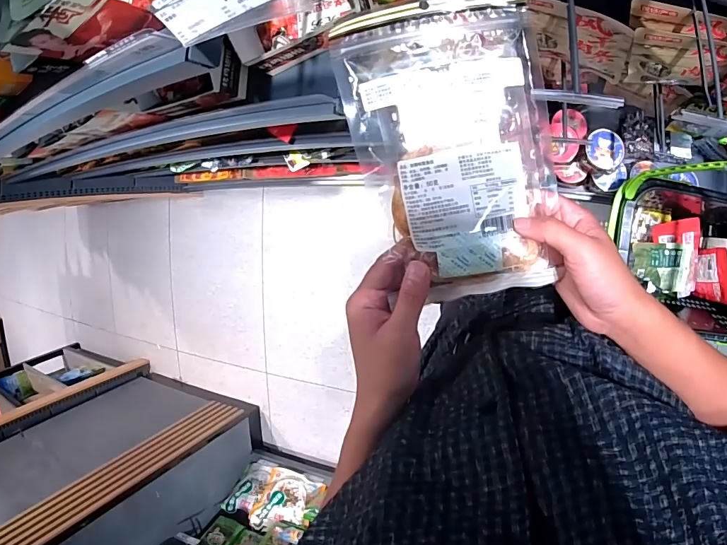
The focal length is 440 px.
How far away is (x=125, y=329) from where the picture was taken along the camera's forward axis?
2337mm

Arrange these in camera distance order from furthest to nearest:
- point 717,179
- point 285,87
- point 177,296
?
point 177,296 → point 717,179 → point 285,87

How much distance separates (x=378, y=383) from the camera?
35.2 centimetres

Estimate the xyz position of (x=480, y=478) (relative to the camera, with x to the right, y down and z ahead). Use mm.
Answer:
(77, 137, 259)

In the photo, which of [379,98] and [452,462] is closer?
[452,462]

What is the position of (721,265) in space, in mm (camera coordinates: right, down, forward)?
(1008, -49, 927)

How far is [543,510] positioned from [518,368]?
0.398 feet

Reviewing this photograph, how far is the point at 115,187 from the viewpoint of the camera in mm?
1461

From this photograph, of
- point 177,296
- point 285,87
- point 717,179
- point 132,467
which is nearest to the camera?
point 285,87

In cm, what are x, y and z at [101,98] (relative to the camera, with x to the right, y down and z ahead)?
(-36.9, -25.1, 49.5)

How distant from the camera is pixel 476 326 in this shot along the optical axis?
1.465ft

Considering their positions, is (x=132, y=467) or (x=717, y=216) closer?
(x=717, y=216)

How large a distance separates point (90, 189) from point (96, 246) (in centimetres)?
115.6

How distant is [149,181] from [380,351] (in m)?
1.62

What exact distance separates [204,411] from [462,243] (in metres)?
1.76

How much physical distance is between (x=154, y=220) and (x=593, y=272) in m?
2.21

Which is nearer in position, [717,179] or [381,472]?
[381,472]

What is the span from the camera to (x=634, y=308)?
282 millimetres

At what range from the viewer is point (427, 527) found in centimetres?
23.9

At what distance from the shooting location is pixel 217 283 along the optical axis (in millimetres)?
1945

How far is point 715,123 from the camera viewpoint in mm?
323

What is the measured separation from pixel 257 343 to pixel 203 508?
0.78m

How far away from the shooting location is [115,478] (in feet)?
3.71
